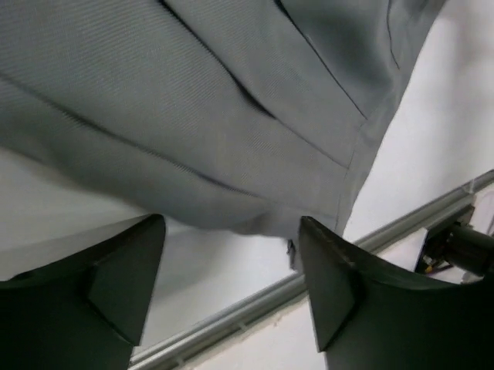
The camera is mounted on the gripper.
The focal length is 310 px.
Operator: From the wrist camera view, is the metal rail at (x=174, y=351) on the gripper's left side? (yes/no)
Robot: Yes.
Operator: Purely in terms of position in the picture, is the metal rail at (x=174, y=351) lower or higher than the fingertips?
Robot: Lower.
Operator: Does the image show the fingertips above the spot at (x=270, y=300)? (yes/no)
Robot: Yes.
